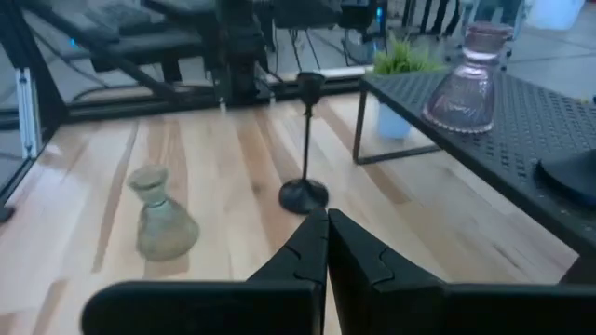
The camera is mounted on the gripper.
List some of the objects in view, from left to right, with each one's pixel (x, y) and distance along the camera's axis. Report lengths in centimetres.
green glass vase: [167, 232], 32.6 cm
black round object: [300, 195], 39.9 cm
black candlestick holder: [304, 194], 39.9 cm
green potted plant: [400, 57], 47.5 cm
purple glass vase: [464, 101], 28.0 cm

